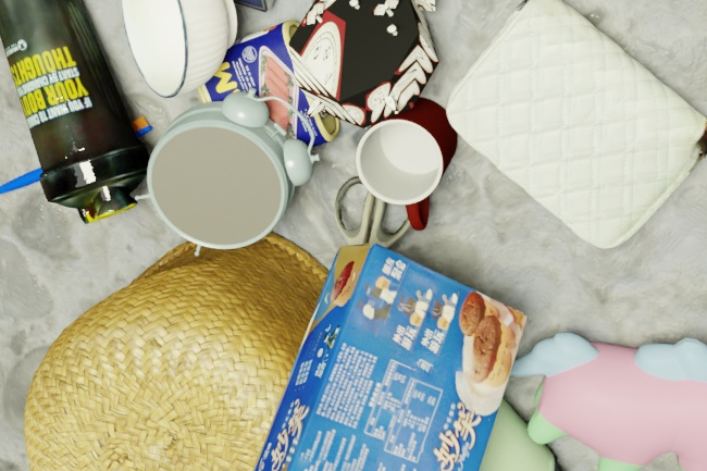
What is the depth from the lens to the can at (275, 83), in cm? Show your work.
Edges: (263, 30), (311, 148)
Physical span across the view ≈ 11.2 cm
Span in pixels = √((311 - 263)² + (148 - 30)²) = 127 px
Focal length ≈ 1000 px
Depth = focal length · physical span / span in pixels = 1000 · 11.2 / 127 = 88.2 cm
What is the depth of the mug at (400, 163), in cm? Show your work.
Edges: (426, 98), (386, 202)
Physical span across the view ≈ 9.5 cm
Span in pixels = √((426 - 386)² + (202 - 98)²) = 111 px
Depth = focal length · physical span / span in pixels = 1000 · 9.5 / 111 = 85.6 cm
